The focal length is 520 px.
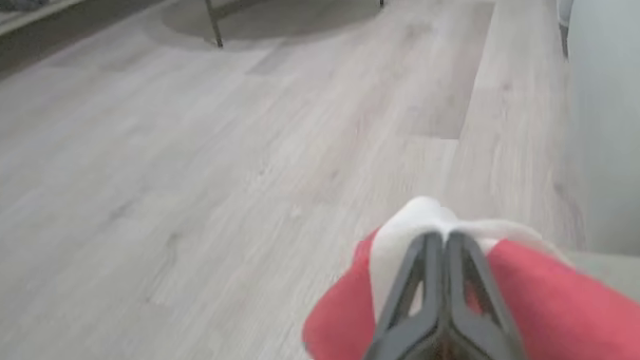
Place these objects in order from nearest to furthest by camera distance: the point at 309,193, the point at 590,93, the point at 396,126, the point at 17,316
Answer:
the point at 590,93 → the point at 17,316 → the point at 309,193 → the point at 396,126

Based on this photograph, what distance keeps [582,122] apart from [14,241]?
42.71 inches

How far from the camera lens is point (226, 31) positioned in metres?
1.95

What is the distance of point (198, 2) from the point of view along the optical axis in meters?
2.26

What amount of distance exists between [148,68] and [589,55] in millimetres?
1318

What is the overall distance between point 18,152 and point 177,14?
0.98 metres

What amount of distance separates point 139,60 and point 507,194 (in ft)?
4.27

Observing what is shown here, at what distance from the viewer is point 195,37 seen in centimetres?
192.0

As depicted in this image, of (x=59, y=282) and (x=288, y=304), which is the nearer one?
(x=288, y=304)

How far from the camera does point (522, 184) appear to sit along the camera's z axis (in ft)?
3.31

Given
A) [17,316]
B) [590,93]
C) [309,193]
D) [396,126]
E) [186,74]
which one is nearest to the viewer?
[590,93]

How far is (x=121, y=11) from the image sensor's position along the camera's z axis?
89.25 inches

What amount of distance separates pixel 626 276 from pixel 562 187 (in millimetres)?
707

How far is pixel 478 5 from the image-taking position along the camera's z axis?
1929mm

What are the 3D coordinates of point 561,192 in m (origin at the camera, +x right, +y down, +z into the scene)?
(0.477, 0.027, 0.970)

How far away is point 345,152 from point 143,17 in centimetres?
134.4

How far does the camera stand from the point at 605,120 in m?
0.69

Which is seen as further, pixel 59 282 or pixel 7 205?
pixel 7 205

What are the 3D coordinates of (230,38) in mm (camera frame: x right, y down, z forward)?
(-297, -486, 1871)

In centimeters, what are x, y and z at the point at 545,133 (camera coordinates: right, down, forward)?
(52.6, -11.0, 115.1)

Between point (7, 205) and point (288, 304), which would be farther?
point (7, 205)

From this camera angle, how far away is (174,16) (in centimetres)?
214.4

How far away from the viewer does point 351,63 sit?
1.60 meters
